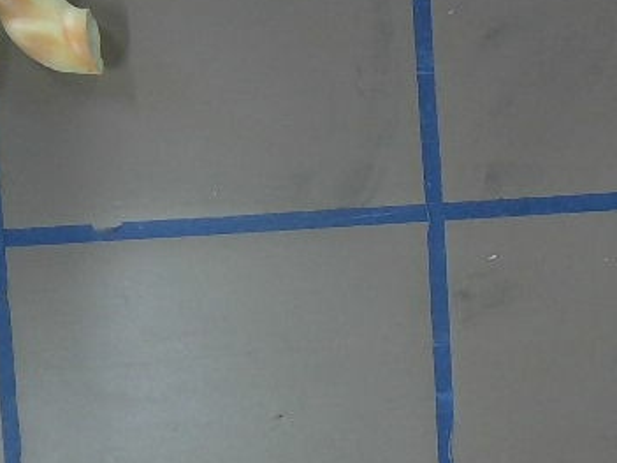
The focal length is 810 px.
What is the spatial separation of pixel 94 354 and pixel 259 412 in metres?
0.098

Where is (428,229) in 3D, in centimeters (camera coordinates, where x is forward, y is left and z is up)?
(44.8, -6.6, 0.1)

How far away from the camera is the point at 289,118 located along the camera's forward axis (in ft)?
1.486

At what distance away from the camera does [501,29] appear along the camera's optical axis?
43.4 centimetres

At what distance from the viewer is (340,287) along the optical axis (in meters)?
0.456

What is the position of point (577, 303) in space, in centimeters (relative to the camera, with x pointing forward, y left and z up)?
(44.0, -15.0, -4.1)

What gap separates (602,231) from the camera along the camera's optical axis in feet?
1.429

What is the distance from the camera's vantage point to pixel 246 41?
453 mm

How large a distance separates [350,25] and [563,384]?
0.762ft

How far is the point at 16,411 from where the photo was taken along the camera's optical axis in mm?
485

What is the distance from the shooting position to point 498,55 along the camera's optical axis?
1.430ft

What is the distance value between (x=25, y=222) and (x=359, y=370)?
0.203m

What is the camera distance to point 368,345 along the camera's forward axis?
1.499 feet

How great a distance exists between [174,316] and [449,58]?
209 mm

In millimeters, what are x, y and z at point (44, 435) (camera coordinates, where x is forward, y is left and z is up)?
(484, 147, -115)

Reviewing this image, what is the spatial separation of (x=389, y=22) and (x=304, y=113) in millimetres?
68

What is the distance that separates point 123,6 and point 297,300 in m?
0.187

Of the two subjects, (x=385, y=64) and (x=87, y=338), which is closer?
(x=385, y=64)

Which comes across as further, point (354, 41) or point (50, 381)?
point (50, 381)

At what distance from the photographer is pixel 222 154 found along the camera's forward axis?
45.9 centimetres
